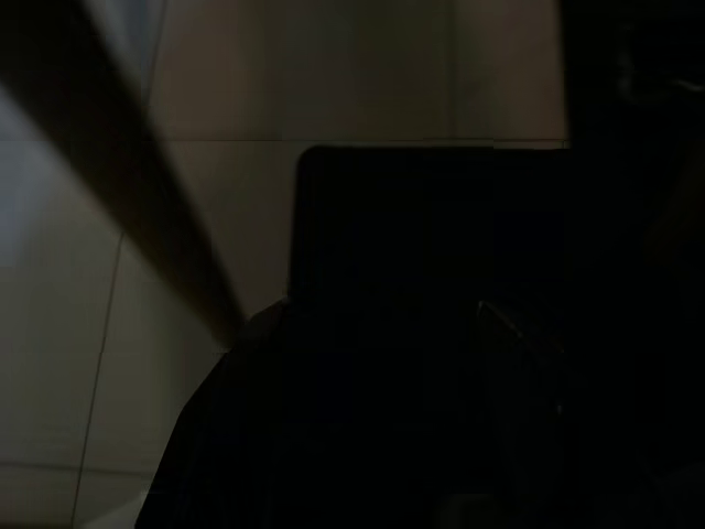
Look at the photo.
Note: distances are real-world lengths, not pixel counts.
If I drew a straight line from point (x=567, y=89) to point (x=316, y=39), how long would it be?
Approximately 484mm.
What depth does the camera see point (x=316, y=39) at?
Approximately 889mm.
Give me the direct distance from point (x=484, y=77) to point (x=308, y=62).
Approximately 336mm.
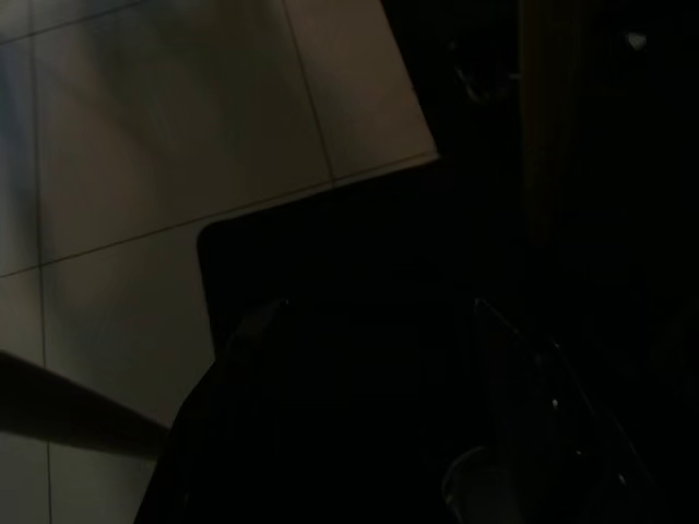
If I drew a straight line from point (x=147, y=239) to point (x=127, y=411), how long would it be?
Approximately 471mm.
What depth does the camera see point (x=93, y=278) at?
Approximately 859mm.
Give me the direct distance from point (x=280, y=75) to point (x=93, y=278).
Approximately 550mm.
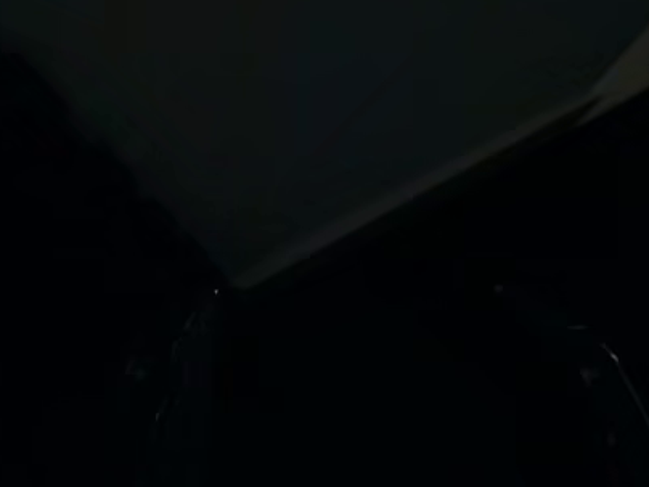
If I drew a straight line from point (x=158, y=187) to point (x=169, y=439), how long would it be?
Approximately 111mm.
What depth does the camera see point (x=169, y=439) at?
Approximately 73mm.
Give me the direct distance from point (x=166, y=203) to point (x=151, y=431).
Approximately 106mm.
